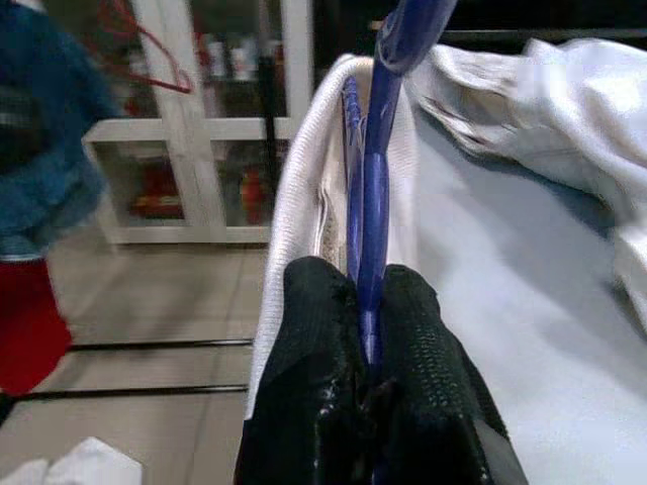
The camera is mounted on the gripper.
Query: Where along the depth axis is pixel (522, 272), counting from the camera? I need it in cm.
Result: Looking through the camera, pixel (522, 272) is about 26.8 cm away.
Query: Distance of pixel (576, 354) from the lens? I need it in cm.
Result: From the viewpoint of this photo, pixel (576, 354) is 21.5 cm away.
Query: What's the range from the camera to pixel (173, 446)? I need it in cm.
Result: The range from the camera to pixel (173, 446) is 89.1 cm.
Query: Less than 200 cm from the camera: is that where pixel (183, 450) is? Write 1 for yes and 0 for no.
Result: 1
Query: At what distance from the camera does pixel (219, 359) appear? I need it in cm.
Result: Pixel (219, 359) lies at roughly 106.1 cm from the camera.
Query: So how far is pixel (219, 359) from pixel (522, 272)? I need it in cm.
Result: As the crow flies, pixel (219, 359) to pixel (522, 272) is 93.2 cm.
